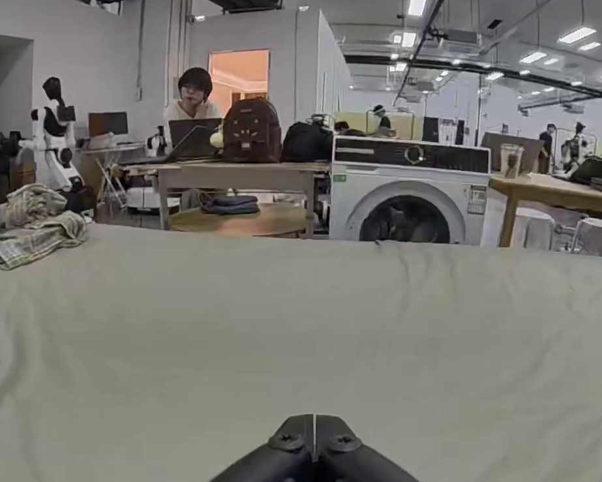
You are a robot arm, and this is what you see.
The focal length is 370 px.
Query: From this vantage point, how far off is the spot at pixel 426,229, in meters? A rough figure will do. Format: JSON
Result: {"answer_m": 1.37}
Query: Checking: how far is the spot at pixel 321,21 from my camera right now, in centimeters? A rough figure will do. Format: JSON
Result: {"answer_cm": 582}
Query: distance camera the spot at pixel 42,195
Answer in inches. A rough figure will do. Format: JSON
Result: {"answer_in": 37}
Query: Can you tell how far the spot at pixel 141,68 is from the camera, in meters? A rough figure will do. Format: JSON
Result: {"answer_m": 5.46}
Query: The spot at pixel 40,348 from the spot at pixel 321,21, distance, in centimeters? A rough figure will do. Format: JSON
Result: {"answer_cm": 677}
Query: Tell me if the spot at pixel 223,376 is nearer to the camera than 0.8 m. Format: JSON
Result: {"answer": true}
